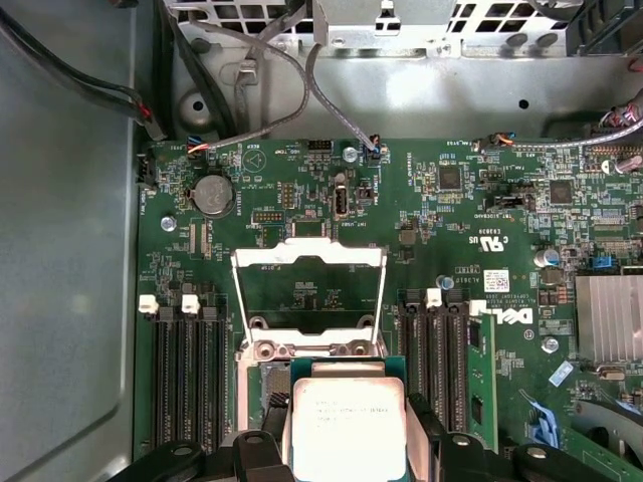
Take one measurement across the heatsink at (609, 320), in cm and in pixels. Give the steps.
Physical size ≈ 4.1 cm
Opposite edges: (608, 276), (611, 361)
Size in pixels = sqrt((611 - 608)^2 + (361 - 276)^2) = 85 px
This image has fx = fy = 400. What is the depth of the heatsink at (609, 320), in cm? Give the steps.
Depth = focal length * physical size / size in pixels = 400 * 4.1 / 85 = 19.3 cm
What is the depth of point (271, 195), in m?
0.208
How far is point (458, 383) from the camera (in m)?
0.196
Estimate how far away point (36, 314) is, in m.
0.136
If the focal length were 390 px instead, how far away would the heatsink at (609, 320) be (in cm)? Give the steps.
Depth = focal length * physical size / size in pixels = 390 * 4.1 / 85 = 18.8 cm
